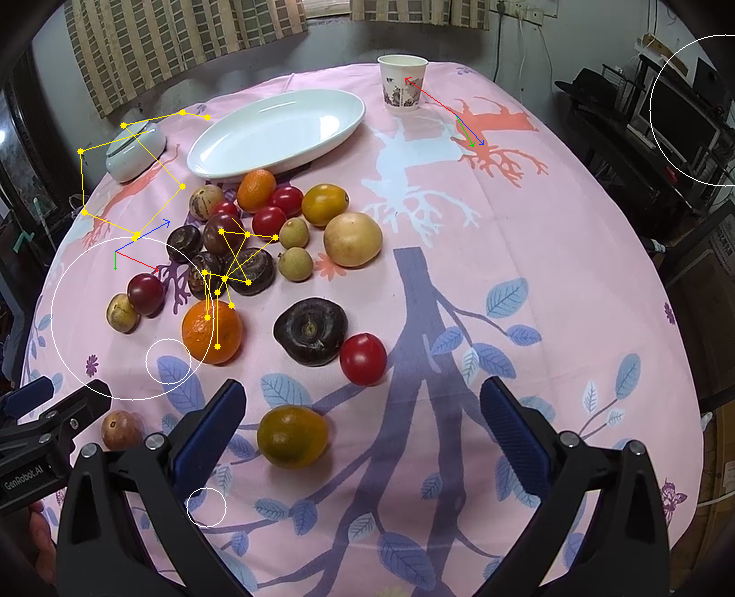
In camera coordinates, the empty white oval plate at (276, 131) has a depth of 34.9 cm.
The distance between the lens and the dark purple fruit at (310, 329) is 18.1 cm.
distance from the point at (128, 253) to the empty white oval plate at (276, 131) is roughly 26.9 cm
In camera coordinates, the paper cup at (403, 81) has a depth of 30.4 cm.
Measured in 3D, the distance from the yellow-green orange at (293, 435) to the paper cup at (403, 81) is 42.2 cm.
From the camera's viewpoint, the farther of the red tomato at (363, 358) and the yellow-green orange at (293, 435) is the red tomato.
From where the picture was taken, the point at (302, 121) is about 35.5 cm away.
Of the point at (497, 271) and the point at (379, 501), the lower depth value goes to the point at (379, 501).
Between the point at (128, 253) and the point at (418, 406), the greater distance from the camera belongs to the point at (128, 253).
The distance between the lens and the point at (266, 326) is 20.6 cm.
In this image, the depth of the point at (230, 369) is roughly 19.1 cm.
